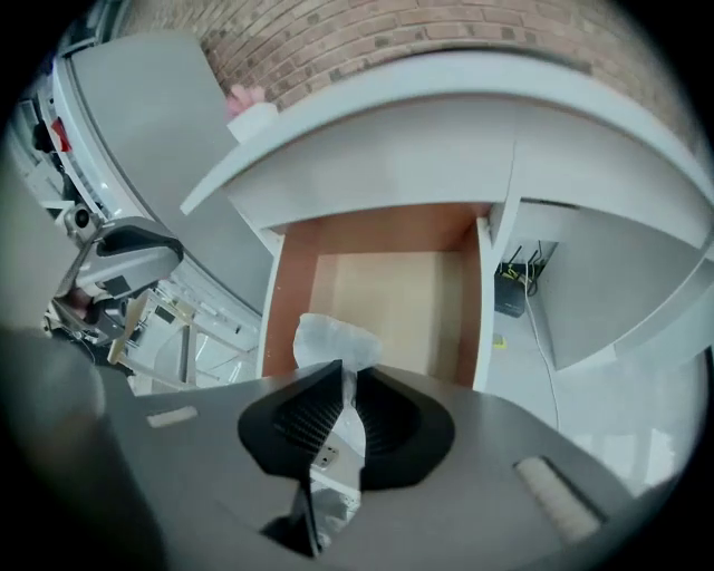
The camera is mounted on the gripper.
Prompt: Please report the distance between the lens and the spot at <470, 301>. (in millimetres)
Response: Looks like 184 millimetres.

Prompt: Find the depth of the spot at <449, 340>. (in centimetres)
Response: It's roughly 22.0 centimetres from the lens.

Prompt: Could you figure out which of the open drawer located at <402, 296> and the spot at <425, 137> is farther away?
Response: It's the open drawer located at <402, 296>.

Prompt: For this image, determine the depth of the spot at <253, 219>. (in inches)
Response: I'd say 8.4 inches.

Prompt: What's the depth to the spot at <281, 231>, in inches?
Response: About 10.2 inches.

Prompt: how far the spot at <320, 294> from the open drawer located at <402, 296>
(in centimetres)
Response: Estimated: 15.8 centimetres.

